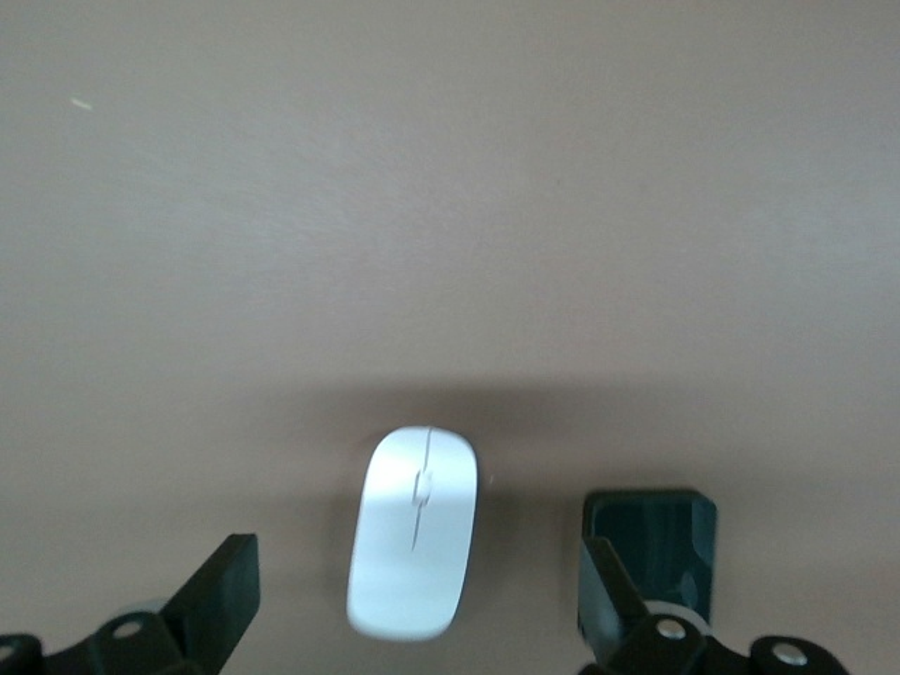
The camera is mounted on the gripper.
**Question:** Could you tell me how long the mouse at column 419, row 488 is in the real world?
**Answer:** 11.8 cm

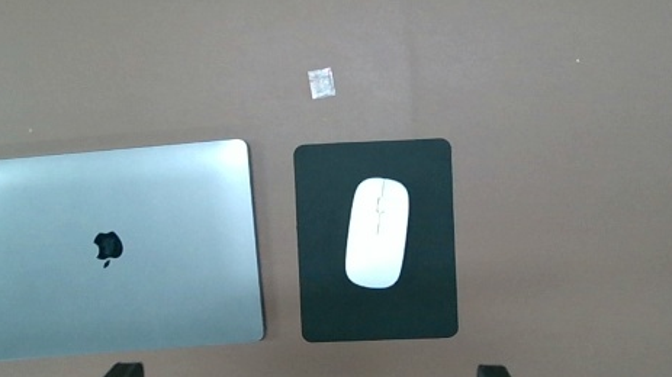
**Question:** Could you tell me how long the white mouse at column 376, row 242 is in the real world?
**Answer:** 11.3 cm

